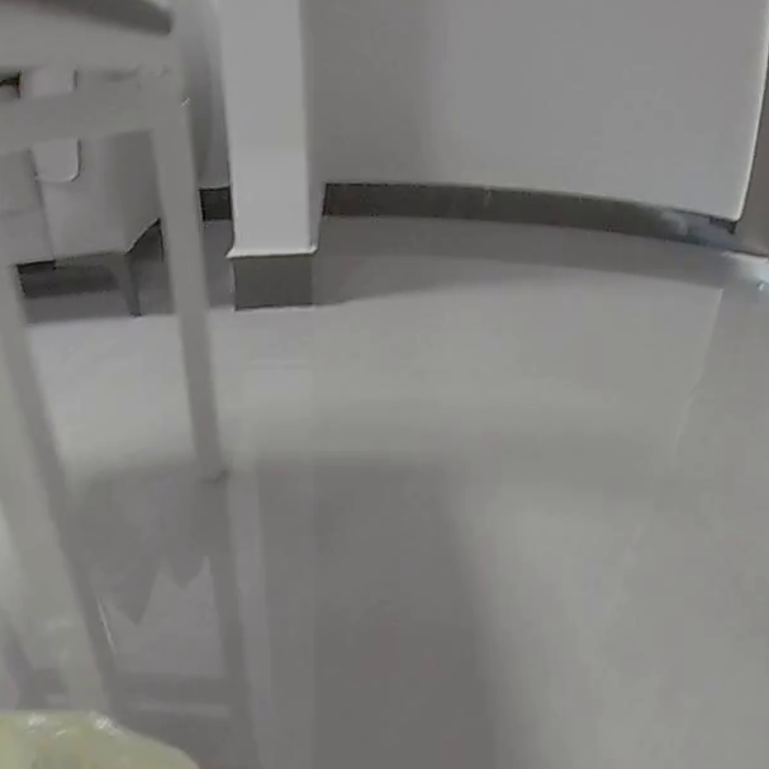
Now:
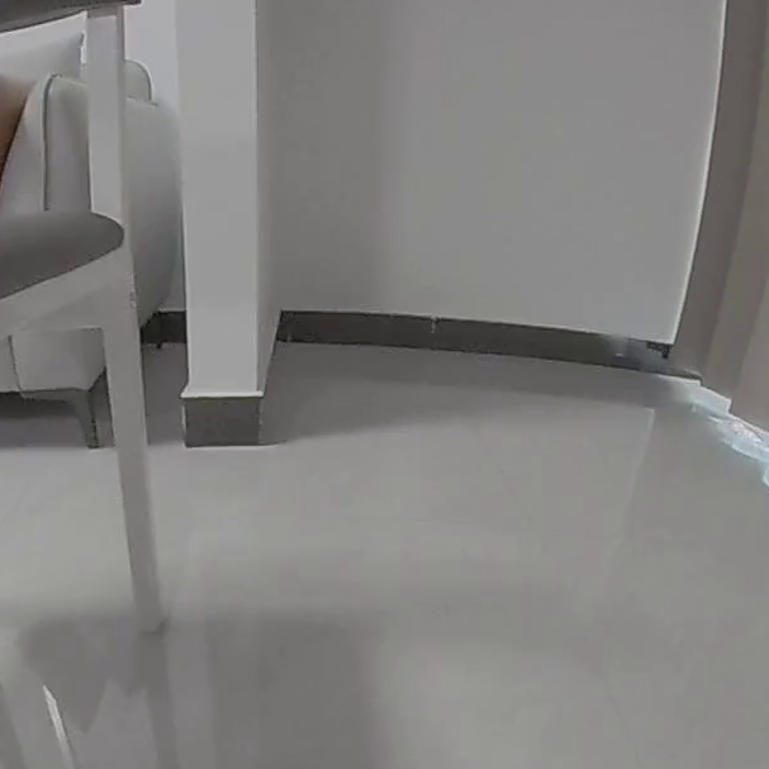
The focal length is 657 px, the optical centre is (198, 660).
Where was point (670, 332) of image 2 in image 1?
[735, 208]
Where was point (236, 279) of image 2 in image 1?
[282, 126]
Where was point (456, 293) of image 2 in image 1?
[510, 162]
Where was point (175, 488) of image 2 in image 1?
[229, 345]
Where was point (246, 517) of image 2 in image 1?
[305, 372]
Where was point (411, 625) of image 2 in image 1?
[494, 470]
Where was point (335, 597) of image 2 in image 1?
[409, 443]
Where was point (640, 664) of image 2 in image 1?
[740, 515]
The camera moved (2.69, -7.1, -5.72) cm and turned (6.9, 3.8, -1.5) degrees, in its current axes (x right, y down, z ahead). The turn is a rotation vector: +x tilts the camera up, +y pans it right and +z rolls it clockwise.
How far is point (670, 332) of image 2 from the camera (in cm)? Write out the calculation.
Same point in image 1: (735, 208)
Lens distortion: too large to triangulate
Depth ~ 144.0 cm
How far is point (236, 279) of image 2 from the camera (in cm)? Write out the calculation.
Same point in image 1: (282, 126)
Lens distortion: too large to triangulate
Depth ~ 96.1 cm
